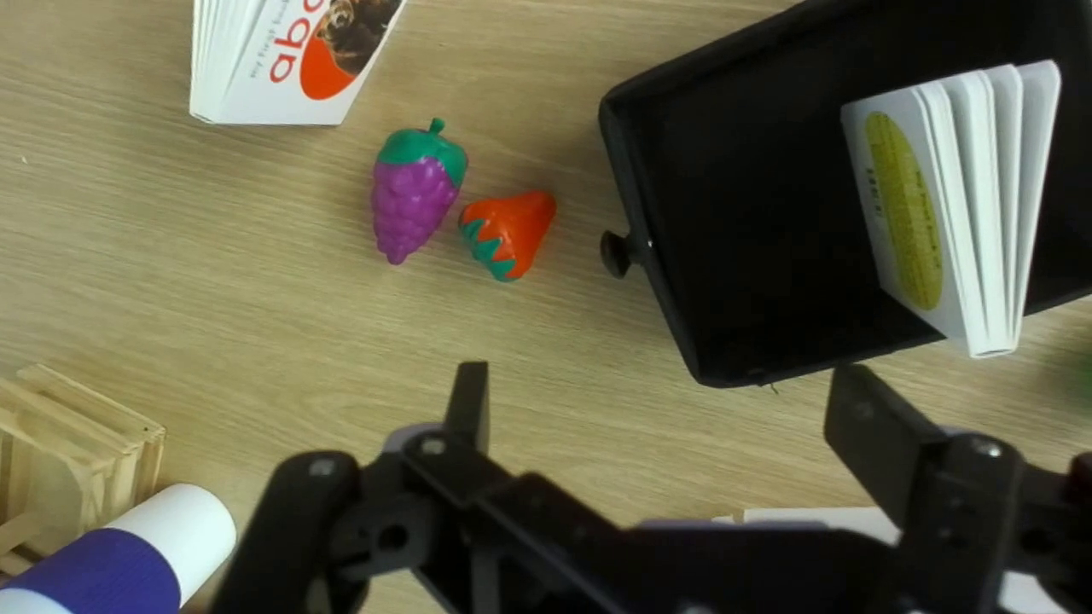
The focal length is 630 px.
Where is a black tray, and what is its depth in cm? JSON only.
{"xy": [745, 241], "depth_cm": 32.2}
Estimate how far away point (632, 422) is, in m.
0.367
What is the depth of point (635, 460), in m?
0.375
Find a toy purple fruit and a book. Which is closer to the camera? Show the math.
Toy purple fruit: pixel (419, 173), depth ≈ 30.3 cm
Book: pixel (949, 135), depth ≈ 19.5 cm
Depths: 19.5 < 30.3
Closer: book
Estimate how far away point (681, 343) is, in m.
0.279
